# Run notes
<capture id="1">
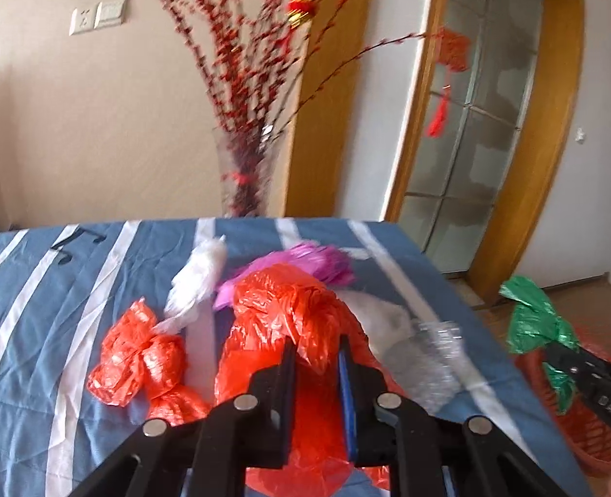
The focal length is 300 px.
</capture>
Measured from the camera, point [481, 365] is 11 inches away.
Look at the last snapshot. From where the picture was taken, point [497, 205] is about 59 inches away.
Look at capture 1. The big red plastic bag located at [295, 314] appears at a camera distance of 5 inches.
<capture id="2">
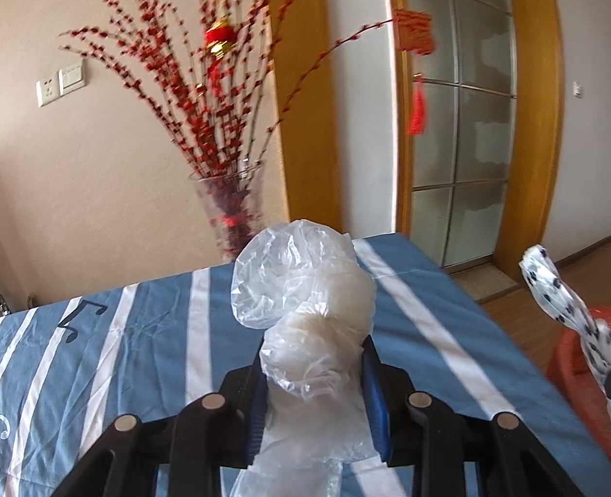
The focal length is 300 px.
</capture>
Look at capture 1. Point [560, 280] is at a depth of 70 inches.
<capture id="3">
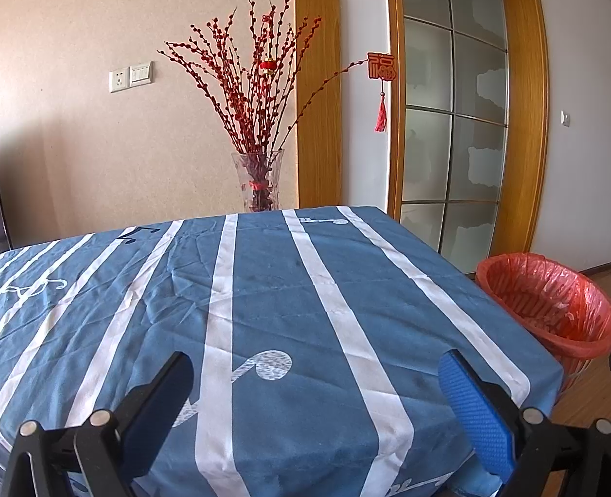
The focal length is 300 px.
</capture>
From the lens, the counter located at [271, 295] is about 14 inches away.
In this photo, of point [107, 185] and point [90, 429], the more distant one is point [107, 185].
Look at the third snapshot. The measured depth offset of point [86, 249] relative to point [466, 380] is 18 inches.
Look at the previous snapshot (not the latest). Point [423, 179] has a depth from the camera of 51 inches.
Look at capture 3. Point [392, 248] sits 19 inches from the camera.
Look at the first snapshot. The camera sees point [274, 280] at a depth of 5 inches.
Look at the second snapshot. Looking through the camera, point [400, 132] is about 33 inches away.
